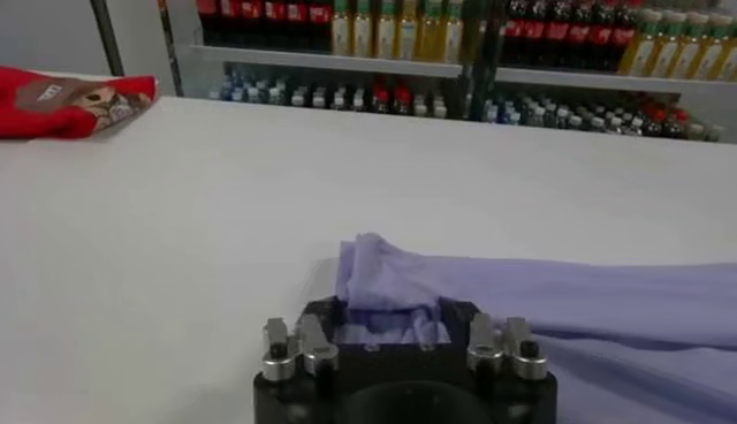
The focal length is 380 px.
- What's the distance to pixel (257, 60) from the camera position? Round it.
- ~49 inches.
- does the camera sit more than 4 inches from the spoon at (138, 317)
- This image doesn't seem to have a spoon in it.
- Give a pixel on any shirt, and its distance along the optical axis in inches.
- (386, 277), 10 inches
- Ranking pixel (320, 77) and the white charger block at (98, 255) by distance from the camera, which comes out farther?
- I can't answer that: there isn't a white charger block in the photo.
